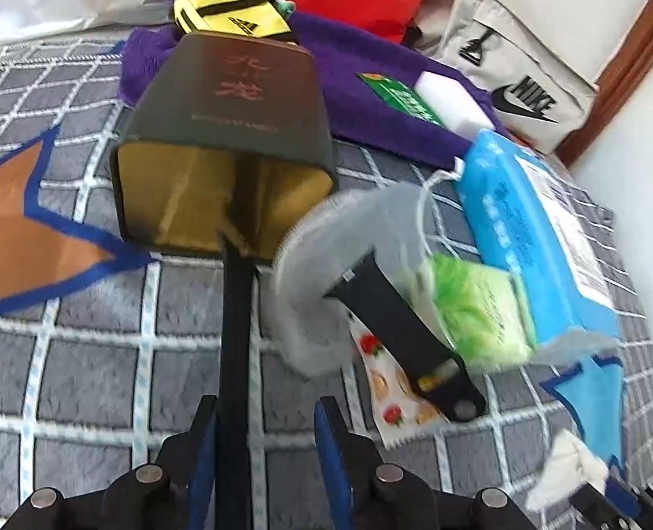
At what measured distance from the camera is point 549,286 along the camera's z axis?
17.2cm

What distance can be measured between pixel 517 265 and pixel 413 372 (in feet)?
0.349

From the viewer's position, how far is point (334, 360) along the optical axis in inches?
5.81

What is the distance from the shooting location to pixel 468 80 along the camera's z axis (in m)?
0.391

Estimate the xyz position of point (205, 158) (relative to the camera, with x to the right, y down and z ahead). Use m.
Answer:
(-0.038, -0.036, 0.108)

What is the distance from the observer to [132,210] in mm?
124

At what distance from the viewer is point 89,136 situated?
0.164 metres

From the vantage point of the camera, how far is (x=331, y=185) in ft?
0.409

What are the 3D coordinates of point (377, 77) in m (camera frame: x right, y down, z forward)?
(0.060, -0.196, 0.332)

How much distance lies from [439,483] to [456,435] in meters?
0.026

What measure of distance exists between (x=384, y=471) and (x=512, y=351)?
0.125 m

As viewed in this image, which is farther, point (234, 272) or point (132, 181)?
point (234, 272)

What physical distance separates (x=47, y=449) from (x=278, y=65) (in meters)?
0.193

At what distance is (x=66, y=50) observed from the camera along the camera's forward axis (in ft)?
0.696

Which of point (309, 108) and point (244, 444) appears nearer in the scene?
point (244, 444)

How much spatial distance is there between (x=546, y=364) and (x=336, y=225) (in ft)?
0.621

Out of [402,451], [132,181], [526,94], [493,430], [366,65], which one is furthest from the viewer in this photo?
[526,94]

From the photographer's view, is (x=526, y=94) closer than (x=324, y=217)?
No

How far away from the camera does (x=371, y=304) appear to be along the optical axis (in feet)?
0.493

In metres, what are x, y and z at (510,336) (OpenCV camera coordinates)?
(0.099, 0.034, 0.169)

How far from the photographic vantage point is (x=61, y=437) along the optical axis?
0.281ft

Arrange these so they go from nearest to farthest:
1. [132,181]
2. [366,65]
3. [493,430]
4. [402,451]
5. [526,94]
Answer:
[132,181], [402,451], [493,430], [366,65], [526,94]

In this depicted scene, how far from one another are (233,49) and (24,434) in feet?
0.636
